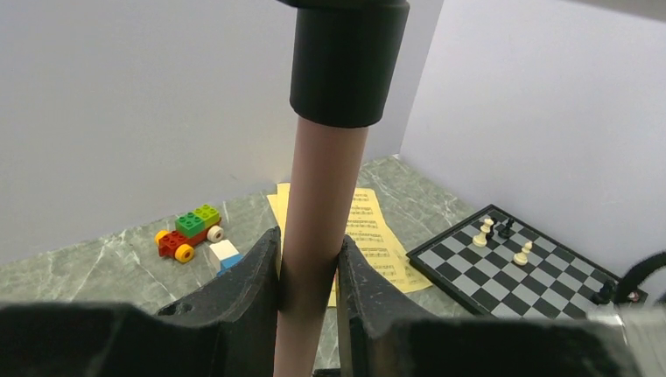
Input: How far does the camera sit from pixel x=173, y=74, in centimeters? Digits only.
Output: 54.9
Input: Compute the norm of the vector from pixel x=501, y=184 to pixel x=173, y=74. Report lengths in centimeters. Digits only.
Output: 68.4
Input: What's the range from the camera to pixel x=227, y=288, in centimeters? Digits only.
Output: 8.9
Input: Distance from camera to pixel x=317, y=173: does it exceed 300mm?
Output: no
